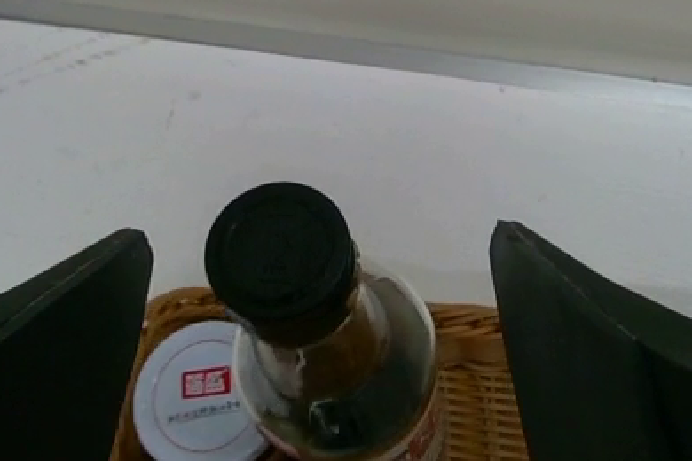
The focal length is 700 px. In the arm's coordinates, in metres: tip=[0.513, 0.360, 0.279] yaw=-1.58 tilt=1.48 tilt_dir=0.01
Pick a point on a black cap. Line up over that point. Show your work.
Black cap: pixel (281, 256)
Spot straight below the gripper: (318, 241)
Error right in the picture ≈ -0.007 m
Error up in the picture ≈ -0.005 m
Picture right, in the arm's axes = (cos(yaw), sin(yaw)) = (cos(-1.58), sin(-1.58)) = (-0.009, -1.000)
Picture up, in the arm's axes = (-sin(yaw), cos(yaw)) = (1.000, -0.009)
Move = error right × picture right + error up × picture up = -0.007 × (-0.009, -1.000) + (-0.005) × (1.000, -0.009) = (-0.005, 0.007) m
Target = tip + move = (0.513, 0.360) + (-0.005, 0.007) = (0.508, 0.367) m
Length of the move = √((-0.005)² + 0.007²) = 0.009 m
Already lined up (within 0.02 m)? 0.009 < 0.02, so yes
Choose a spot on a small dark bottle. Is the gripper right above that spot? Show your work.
Small dark bottle: pixel (309, 335)
Spot straight below the gripper: (318, 241)
Error right in the picture ≈ -0.004 m
Error up in the picture ≈ -0.017 m
Picture right, in the arm's axes = (cos(yaw), sin(yaw)) = (cos(-1.58), sin(-1.58)) = (-0.009, -1.000)
Picture up, in the arm's axes = (-sin(yaw), cos(yaw)) = (1.000, -0.009)
Move = error right × picture right + error up × picture up = -0.004 × (-0.009, -1.000) + (-0.017) × (1.000, -0.009) = (-0.017, 0.004) m
Target = tip + move = (0.513, 0.360) + (-0.017, 0.004) = (0.496, 0.364) m
Length of the move = √((-0.017)² + 0.004²) = 0.017 m
Lined up (within 0.02 m)? 0.017 < 0.02, so yes
